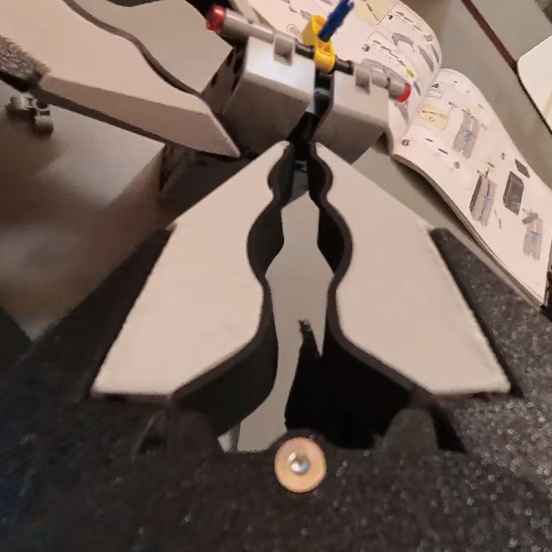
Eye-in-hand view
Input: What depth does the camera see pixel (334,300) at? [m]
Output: 0.080 metres
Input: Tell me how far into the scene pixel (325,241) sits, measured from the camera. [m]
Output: 0.108 metres
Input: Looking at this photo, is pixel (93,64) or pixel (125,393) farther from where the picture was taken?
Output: pixel (93,64)
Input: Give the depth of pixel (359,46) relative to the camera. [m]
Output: 0.289 metres
